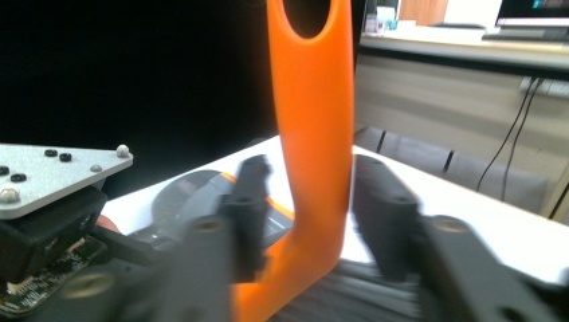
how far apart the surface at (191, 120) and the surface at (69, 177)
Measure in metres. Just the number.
1.056

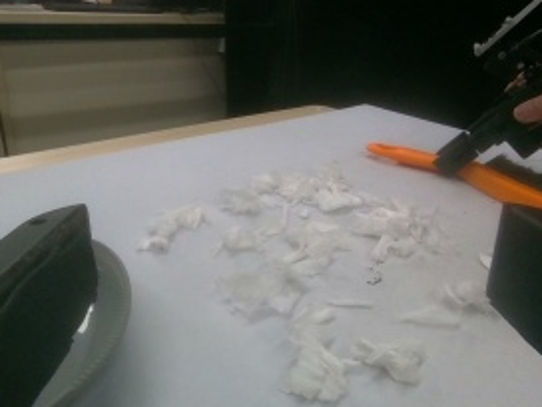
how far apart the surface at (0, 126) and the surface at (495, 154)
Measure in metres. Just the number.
1.382

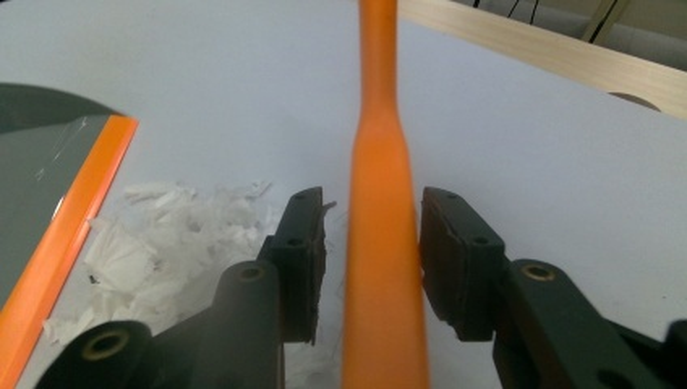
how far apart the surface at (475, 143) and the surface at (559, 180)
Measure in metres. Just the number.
0.053

